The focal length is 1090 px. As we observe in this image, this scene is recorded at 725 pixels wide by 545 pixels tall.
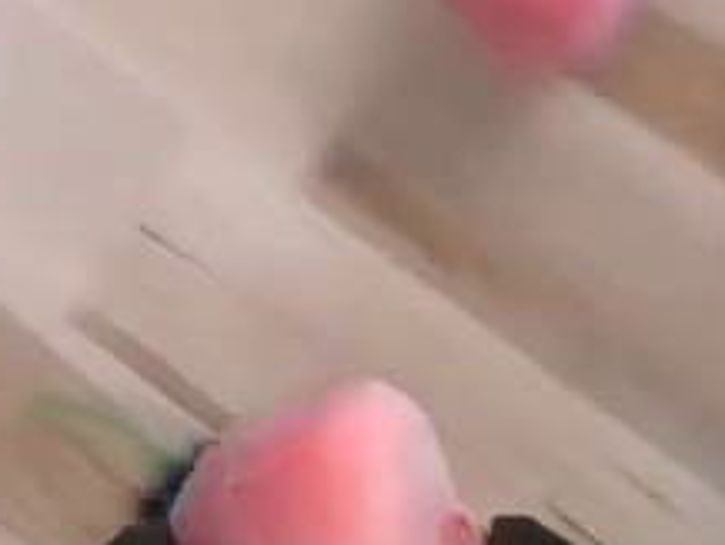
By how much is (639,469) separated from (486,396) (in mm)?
30

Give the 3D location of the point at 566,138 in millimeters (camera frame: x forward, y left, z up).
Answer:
(200, -35, 23)

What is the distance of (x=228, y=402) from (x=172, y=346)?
0.016 metres

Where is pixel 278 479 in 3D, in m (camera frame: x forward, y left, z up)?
(0.097, 0.008, -0.019)

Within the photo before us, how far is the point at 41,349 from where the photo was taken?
210 mm

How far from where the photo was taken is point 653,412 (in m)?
0.200

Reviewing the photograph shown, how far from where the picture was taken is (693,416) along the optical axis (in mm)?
199

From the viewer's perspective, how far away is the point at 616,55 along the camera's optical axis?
0.198m

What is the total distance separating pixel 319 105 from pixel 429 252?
34mm

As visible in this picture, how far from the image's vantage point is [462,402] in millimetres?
203

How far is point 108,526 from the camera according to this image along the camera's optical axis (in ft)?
0.688

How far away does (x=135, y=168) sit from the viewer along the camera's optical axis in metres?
0.207

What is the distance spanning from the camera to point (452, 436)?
0.203m

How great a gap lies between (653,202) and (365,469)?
11.7 cm

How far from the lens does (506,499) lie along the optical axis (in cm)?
20.3

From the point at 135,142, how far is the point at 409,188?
0.172ft

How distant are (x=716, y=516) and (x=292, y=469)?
0.414ft

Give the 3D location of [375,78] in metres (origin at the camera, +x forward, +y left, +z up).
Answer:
(0.202, -0.002, 0.034)
